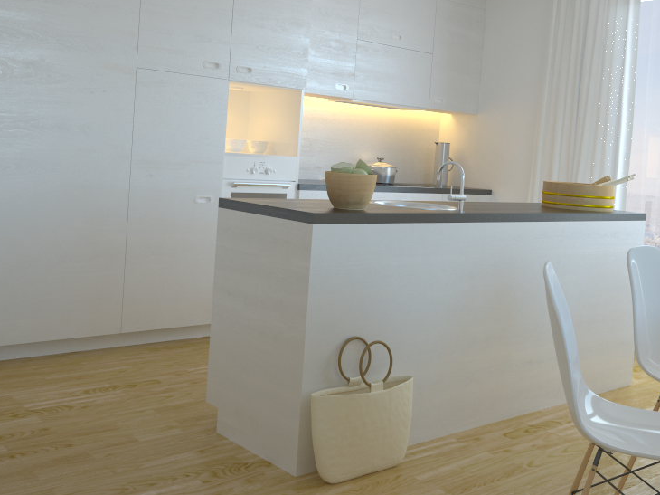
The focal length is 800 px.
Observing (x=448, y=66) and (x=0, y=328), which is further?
(x=448, y=66)

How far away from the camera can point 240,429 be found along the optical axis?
3189mm

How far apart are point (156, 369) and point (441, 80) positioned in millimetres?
3305

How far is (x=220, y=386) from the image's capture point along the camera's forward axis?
329 centimetres

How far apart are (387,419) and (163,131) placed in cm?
220

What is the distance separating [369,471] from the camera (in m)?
3.00

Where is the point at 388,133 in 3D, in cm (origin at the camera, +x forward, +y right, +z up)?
(641, 47, 92)

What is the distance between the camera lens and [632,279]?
290 cm

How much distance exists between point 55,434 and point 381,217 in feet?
4.99

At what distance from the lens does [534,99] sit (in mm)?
6106

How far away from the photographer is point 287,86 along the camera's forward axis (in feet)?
16.2

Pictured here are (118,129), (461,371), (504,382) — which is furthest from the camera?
(118,129)

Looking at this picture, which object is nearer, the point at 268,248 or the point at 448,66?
the point at 268,248

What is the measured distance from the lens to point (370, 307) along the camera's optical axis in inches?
121

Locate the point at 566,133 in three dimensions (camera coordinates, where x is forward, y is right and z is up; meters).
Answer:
(5.84, 1.72, 0.83)

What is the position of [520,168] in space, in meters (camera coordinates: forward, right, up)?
(6.23, 1.48, 0.61)

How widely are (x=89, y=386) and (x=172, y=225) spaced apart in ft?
3.61

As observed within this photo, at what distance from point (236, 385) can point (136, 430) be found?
18.0 inches

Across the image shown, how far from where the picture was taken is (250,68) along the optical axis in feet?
15.5

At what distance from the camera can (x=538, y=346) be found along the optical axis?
388cm

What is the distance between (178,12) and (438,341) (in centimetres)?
234

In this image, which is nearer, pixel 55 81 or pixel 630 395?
pixel 55 81

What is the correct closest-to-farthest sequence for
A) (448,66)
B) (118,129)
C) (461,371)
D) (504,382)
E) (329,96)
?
(461,371) < (504,382) < (118,129) < (329,96) < (448,66)
